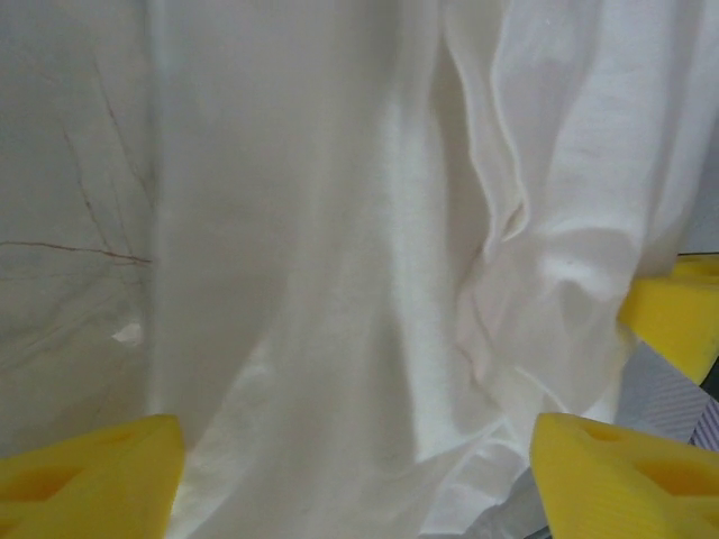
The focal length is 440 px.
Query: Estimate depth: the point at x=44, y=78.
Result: Somewhere near 69 millimeters.
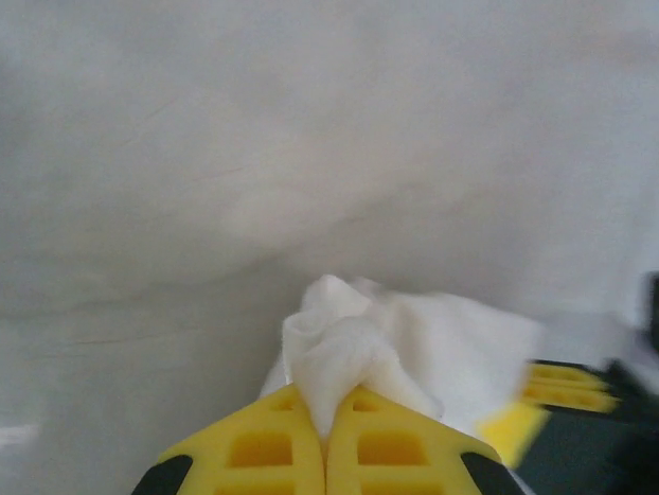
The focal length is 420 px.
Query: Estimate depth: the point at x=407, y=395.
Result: Somewhere near 90 millimeters.
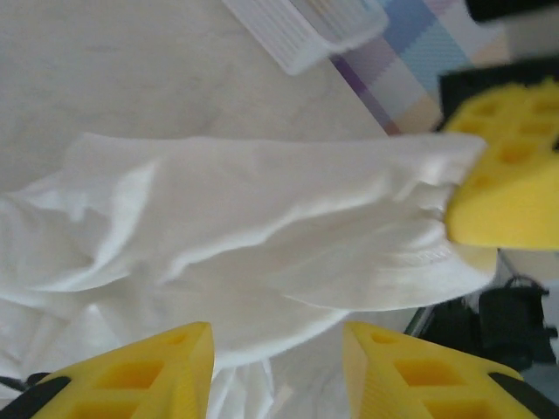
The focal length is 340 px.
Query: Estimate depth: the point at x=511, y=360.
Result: Somewhere near 370 millimeters.
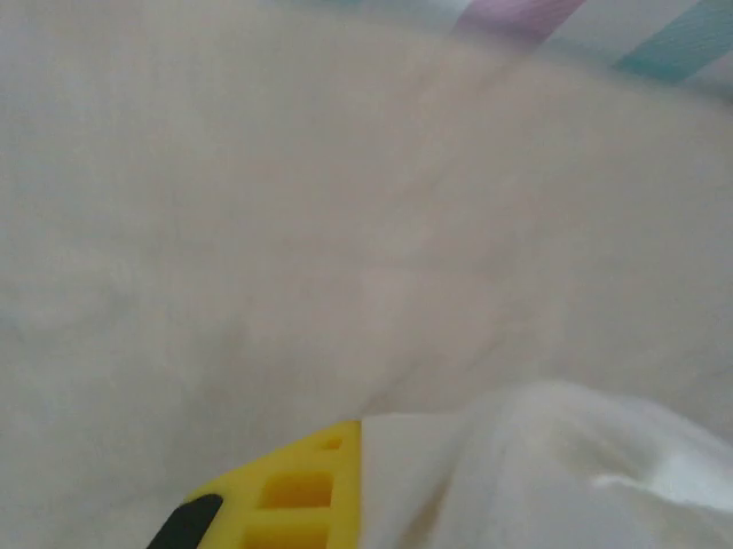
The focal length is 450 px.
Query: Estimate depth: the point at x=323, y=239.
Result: Somewhere near 313 millimeters.
